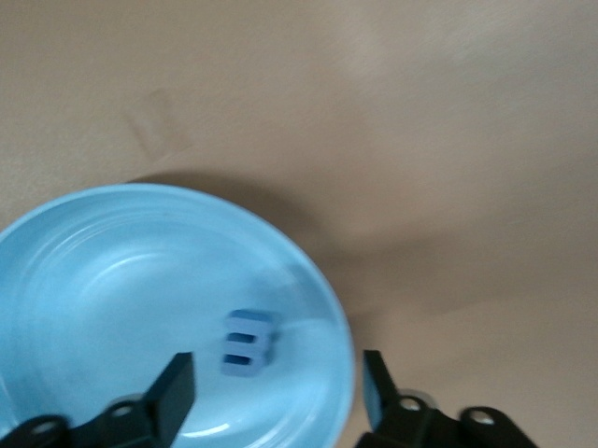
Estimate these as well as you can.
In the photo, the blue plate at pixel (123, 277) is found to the left of the gripper.
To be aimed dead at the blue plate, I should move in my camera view up.
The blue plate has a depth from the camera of 19.1 cm.
